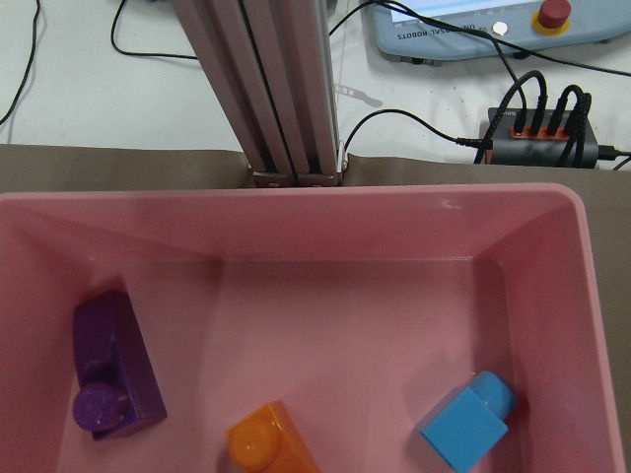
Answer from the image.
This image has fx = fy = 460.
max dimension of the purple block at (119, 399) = 9.3 cm.
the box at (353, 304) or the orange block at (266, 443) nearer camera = The orange block.
